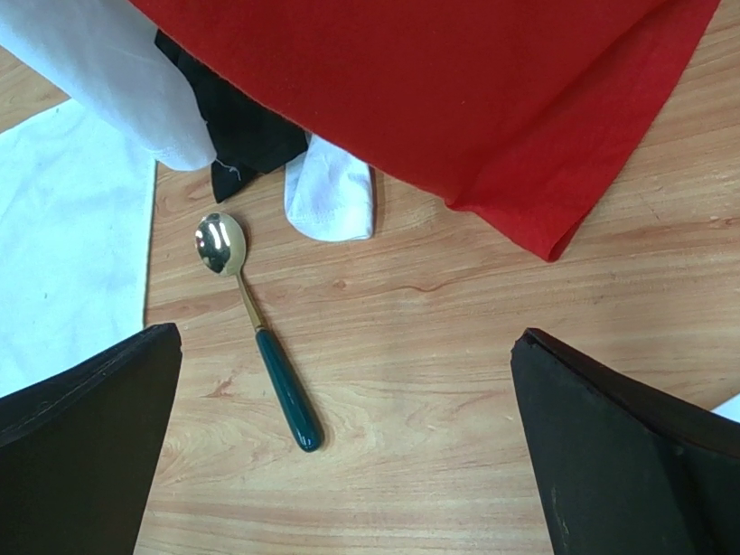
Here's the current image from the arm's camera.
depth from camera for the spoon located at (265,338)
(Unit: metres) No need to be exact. Somewhere near 0.37 metres.
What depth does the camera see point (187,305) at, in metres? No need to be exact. 0.43 metres.
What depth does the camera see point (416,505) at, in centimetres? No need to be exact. Somewhere near 31 centimetres.
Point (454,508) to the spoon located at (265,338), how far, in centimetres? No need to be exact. roughly 15 centimetres
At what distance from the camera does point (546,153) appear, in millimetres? The camera is 314 millimetres from point (546,153).
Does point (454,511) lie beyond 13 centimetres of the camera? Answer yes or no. Yes.
